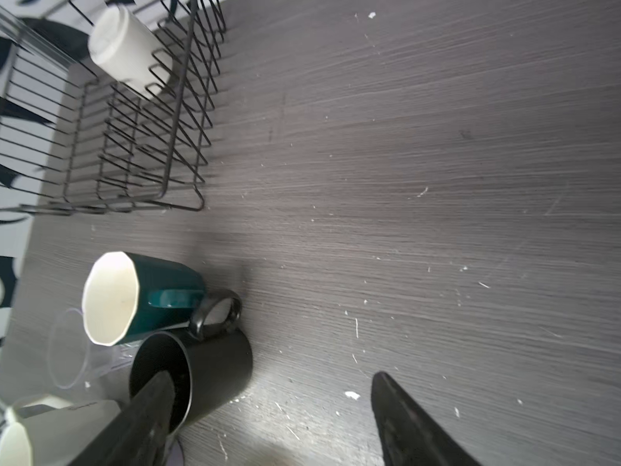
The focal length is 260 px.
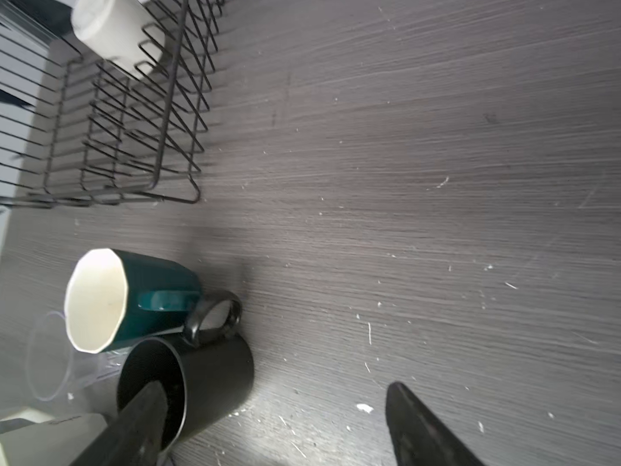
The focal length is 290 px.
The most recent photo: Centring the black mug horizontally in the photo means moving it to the right.
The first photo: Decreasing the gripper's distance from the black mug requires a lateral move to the left.
